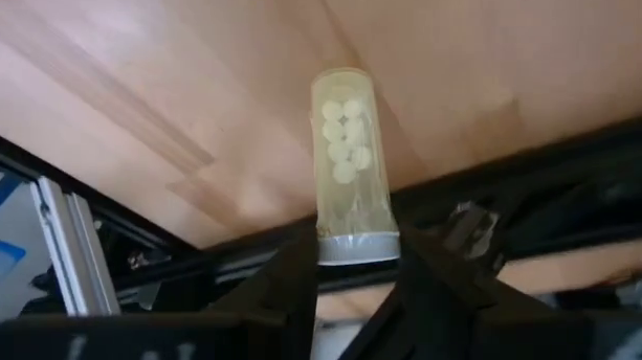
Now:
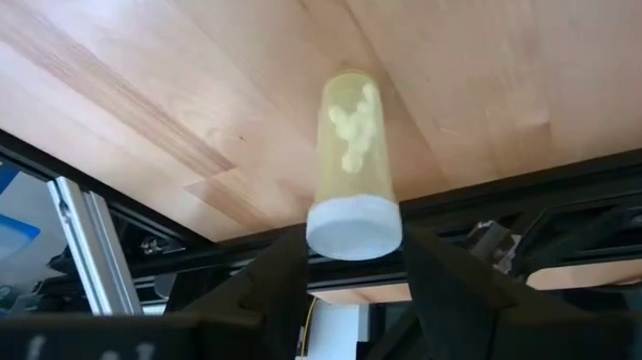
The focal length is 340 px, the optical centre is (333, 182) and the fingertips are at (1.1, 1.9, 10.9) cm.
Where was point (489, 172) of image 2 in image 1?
[466, 156]
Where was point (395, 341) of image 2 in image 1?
[377, 329]
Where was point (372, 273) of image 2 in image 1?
[368, 272]
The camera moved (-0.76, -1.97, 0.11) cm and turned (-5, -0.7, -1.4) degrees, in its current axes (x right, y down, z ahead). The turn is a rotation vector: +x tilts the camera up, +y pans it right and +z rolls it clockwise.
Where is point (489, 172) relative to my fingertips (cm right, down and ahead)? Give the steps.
Match in image 1: (466, 156)
Lens distortion: small
With the camera's turn undone = (466, 156) rotated by (5, 0.7, 1.4) degrees = (473, 129)
Parallax in y = 129 - 172 = -43 px
Pixels from centre = 129 - 182 = -53 px
Depth = (focal length * move down - pixels from centre * move ahead) / parallax = (340 * (-1.97) - (-53) * 0.11) / (-43) = (-669.8 - (-5.83)) / (-43) = -663.97 / (-43) = 15.4 cm
Right of the camera = (x - centre x) * depth / focal length = (489 - 333) * 15.4 / 340 = 7.1 cm
Down from the camera = (y - centre y) * depth / focal length = (172 - 182) * 15.4 / 340 = -0.5 cm
Offset = (right, down, depth) - fingertips = (7.1, -0.5, 15.4) - (1.1, 1.9, 10.9) = (6.0, -2.4, 4.5) cm
Would closing now pinch that exact spot? no
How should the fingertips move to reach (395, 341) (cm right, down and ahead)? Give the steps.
Match in image 1: (377, 329)
Lens distortion: small
With the camera's turn undone = (377, 329) rotated by (5, 0.7, 1.4) degrees = (377, 296)
Parallax in y = 296 - 341 = -45 px
Pixels from centre = 296 - 182 = 114 px
Depth = (focal length * move down - pixels from centre * move ahead) / parallax = (340 * (-1.97) - 114 * 0.11) / (-45) = (-669.8 - 12.54) / (-45) = -682.34 / (-45) = 15.2 cm
Right of the camera = (x - centre x) * depth / focal length = (395 - 333) * 15.2 / 340 = 2.8 cm
Down from the camera = (y - centre y) * depth / focal length = (341 - 182) * 15.2 / 340 = 7.1 cm
Offset = (right, down, depth) - fingertips = (2.8, 7.1, 15.2) - (1.1, 1.9, 10.9) = (1.7, 5.2, 4.3) cm
Would closing now pinch that exact spot? no
